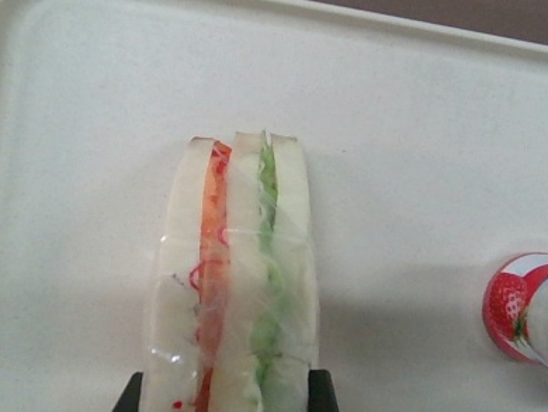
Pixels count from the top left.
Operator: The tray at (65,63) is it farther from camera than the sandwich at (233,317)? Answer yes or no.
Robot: Yes.
